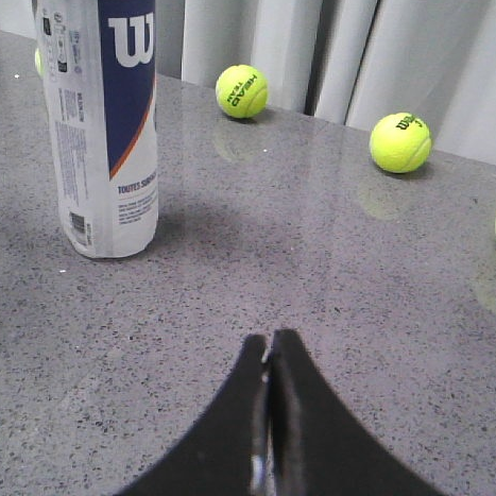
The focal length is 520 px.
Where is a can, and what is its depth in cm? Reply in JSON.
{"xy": [96, 31], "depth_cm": 30.4}
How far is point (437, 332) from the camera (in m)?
0.390
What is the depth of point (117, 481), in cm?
27.2
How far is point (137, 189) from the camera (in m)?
0.380
